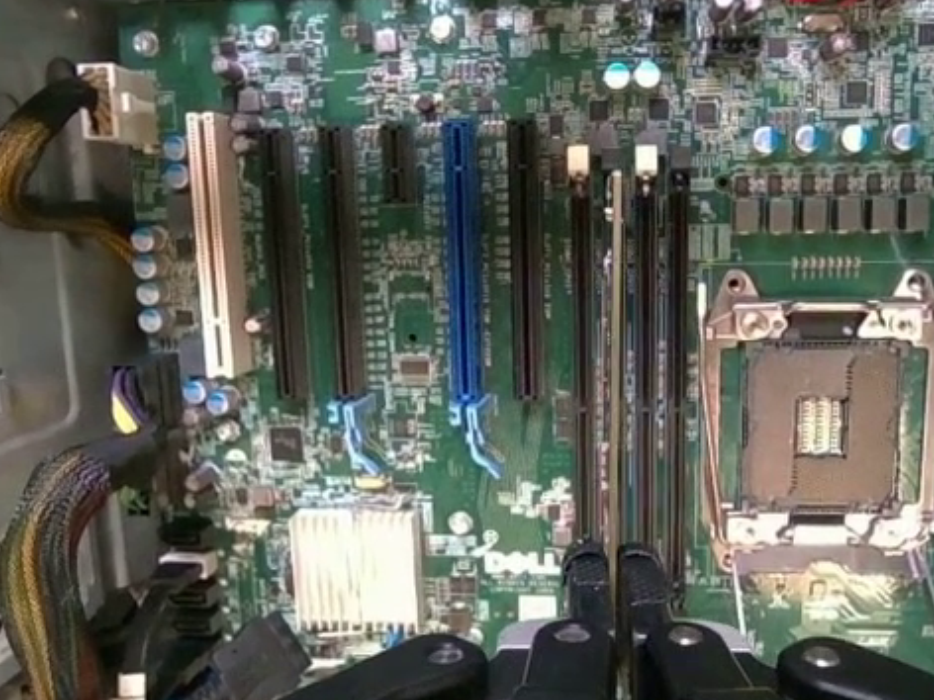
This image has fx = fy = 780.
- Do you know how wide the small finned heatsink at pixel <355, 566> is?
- around 4.6 centimetres
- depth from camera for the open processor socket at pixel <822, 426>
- around 25.5 centimetres
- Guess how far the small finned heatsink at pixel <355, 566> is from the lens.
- around 26.8 centimetres
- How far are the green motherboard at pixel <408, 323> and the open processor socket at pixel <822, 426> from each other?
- around 14.1 centimetres
